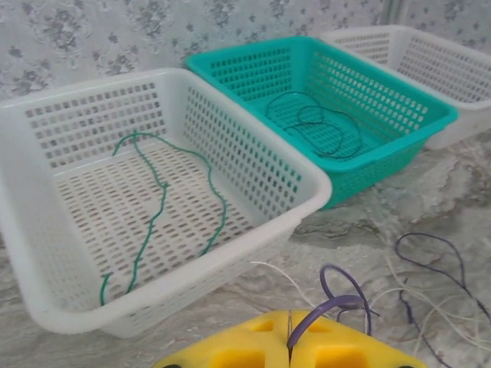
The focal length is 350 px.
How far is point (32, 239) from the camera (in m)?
0.280
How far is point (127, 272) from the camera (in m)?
0.362
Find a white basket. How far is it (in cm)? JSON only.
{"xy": [77, 204], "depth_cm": 42.7}
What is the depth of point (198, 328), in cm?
32.9
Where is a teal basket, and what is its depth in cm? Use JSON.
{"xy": [355, 119], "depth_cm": 61.0}
